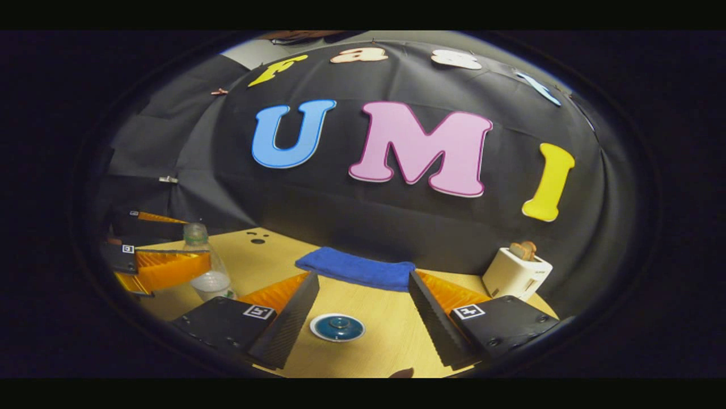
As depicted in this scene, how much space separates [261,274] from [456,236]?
22.14 inches

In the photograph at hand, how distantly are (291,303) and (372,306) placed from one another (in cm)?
31.5

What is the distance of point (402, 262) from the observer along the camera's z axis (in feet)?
1.74

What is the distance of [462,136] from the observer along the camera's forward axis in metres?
0.35

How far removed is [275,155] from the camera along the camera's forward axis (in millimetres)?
512

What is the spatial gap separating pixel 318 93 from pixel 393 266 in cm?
72.2

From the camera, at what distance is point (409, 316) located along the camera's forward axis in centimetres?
31.1

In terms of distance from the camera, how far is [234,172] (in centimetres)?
55.7

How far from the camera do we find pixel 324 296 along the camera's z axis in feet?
1.17

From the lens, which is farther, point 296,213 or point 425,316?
point 296,213

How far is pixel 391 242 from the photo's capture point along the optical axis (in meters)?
0.51

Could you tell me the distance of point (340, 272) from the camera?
18.12 inches

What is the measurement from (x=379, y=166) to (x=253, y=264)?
18.89 inches

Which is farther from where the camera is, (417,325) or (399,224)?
(399,224)

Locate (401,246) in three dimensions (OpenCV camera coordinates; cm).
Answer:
(11.7, 9.9, 51.0)

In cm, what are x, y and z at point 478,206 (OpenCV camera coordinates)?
(32.6, -3.7, 40.3)

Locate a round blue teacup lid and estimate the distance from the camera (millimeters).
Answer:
(338, 328), 230 millimeters

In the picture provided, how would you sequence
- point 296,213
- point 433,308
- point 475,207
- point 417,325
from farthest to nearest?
point 296,213 > point 475,207 > point 417,325 > point 433,308
